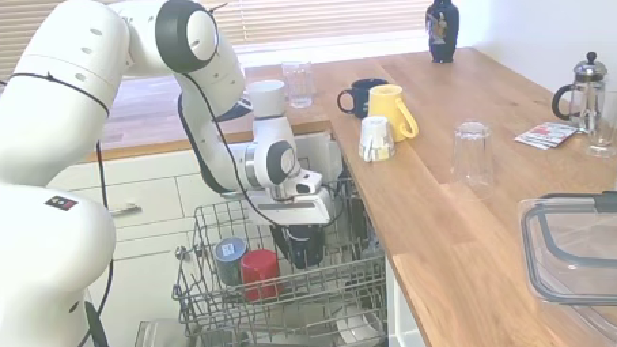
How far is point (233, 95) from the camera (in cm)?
89.9
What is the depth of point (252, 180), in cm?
105.4
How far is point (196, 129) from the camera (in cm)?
97.4
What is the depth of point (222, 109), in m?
0.915
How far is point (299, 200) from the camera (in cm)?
118.1
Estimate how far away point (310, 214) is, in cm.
118.2
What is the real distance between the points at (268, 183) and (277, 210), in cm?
15.9
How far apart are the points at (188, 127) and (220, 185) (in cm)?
15.3
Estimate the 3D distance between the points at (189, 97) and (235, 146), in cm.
19.1
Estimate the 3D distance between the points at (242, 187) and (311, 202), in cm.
17.0
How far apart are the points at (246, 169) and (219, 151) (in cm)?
7.0
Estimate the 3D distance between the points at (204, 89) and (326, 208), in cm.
42.3
